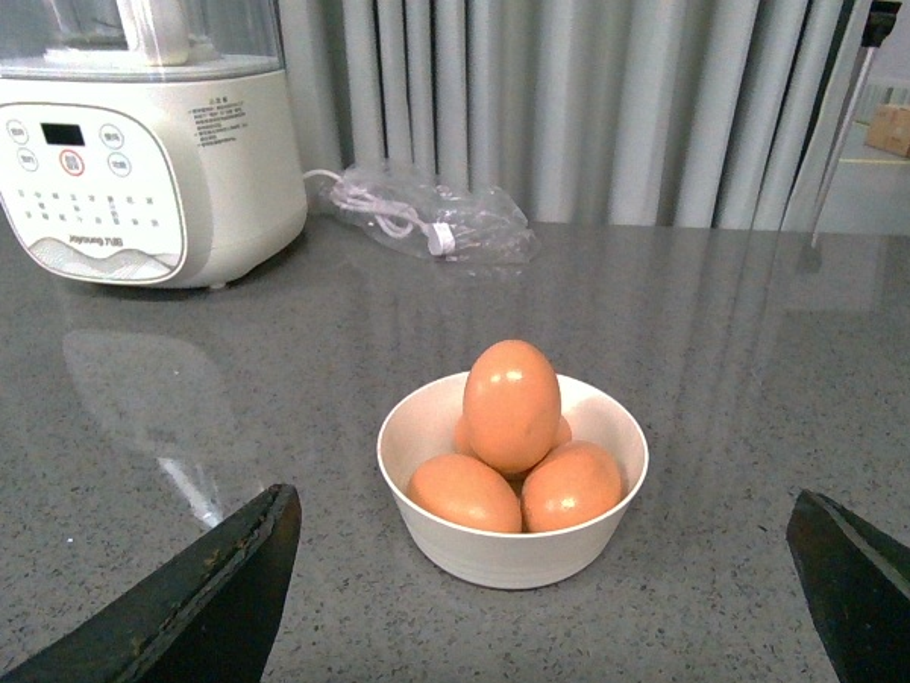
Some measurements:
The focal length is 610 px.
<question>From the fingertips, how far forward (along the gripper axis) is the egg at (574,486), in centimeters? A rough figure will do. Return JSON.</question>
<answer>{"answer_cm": 12}</answer>
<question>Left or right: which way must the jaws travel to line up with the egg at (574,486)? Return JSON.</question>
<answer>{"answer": "right"}</answer>
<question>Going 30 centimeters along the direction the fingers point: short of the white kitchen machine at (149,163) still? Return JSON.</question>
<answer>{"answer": true}</answer>
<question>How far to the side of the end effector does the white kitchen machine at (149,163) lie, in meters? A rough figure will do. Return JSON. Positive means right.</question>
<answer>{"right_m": -0.25}</answer>
